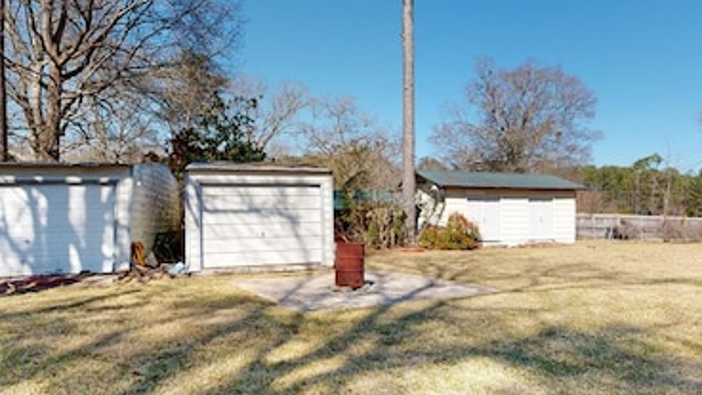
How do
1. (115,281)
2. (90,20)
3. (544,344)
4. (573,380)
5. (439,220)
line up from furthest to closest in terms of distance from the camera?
(439,220)
(90,20)
(115,281)
(544,344)
(573,380)

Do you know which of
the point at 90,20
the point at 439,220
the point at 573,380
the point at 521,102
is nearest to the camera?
the point at 573,380

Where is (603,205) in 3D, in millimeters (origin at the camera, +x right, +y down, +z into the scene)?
(16382, 519, 29377)

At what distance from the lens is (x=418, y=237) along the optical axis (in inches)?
567

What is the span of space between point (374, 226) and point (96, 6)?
9.70 meters

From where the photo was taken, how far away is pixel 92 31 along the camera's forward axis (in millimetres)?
12533

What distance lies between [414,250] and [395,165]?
24.8ft

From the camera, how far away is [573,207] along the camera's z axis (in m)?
17.7

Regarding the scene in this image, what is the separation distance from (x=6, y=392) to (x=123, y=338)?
1.33 metres

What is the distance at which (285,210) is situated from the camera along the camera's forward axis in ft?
32.0

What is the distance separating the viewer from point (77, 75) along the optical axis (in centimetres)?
1261

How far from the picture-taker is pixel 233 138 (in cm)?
1613

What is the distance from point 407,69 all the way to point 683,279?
9063mm

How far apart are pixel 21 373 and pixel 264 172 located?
20.5 feet

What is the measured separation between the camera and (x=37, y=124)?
40.4ft

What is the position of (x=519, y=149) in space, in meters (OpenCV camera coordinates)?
(10.58, -2.95, 28.55)

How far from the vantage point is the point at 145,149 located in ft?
56.7

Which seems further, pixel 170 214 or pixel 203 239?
pixel 170 214

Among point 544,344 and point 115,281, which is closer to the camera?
point 544,344

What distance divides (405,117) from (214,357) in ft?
36.6

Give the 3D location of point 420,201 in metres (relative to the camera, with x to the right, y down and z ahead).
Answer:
(2.48, 0.15, 16.16)

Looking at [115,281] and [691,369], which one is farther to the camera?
[115,281]

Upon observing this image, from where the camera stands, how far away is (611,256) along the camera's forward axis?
1231 centimetres
